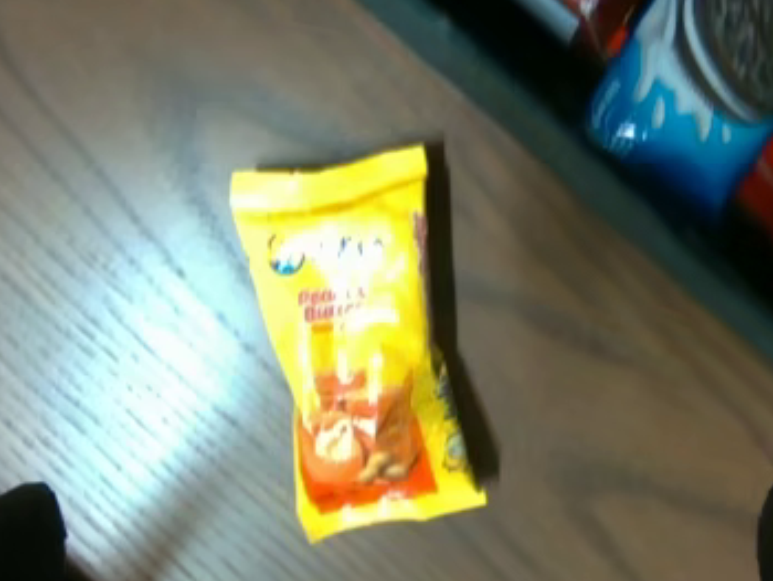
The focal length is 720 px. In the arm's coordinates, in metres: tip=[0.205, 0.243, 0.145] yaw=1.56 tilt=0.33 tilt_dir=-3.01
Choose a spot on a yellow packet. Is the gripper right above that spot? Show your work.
Yellow packet: at (361, 343)
Going straight down, the gripper lands at: (425, 340)
Gap right in the picture: about -0.020 m
Gap up in the picture: about -0.001 m
Picture right, in the arm's axes = (cos(yaw), sin(yaw)) = (cos(1.56), sin(1.56)) = (0.011, 1.000)
Picture up, in the arm's axes = (-sin(yaw), cos(yaw)) = (-1.000, 0.011)
Move = gap right * picture right + gap up * picture up = -0.020 * (0.011, 1.000) + (-0.001) * (-1.000, 0.011) = (0.001, -0.020) m
Goal = tip + move = (0.205, 0.243) + (0.001, -0.020) = (0.206, 0.223) m
Distance to move = sqrt(0.001^2 + (-0.020)^2) = 0.02002 m
Lined up (within 0.02 m)? 0.02002 >= 0.02, so no
